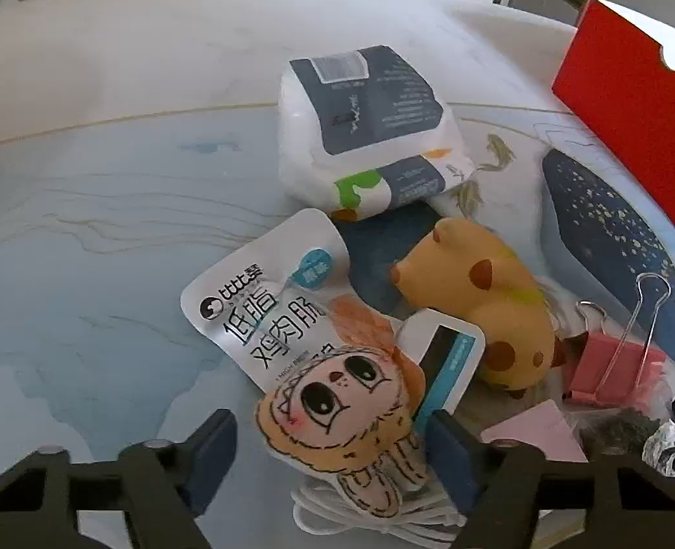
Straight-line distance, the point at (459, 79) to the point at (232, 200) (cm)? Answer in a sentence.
Measured point to point, the point at (459, 79) and the point at (232, 200) are 24.6 cm apart.
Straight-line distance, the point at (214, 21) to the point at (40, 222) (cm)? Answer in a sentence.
Measured point to point, the point at (214, 21) and the point at (40, 222) are 26.8 cm apart.
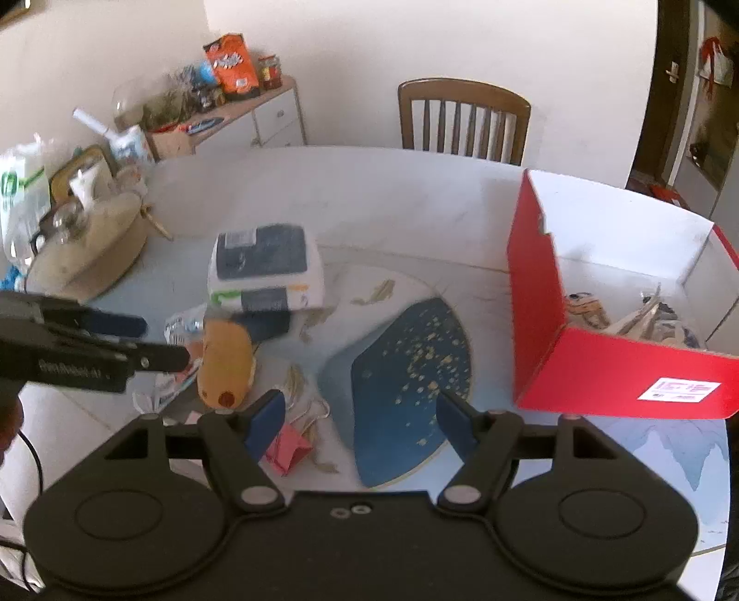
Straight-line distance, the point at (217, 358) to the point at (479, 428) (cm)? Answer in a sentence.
Measured point to point, the point at (217, 358) and the point at (479, 428) are 22.0 cm apart.
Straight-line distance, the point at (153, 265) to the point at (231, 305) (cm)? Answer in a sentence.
Measured point to point, the point at (153, 265) and the point at (231, 305) are 21.6 cm apart.
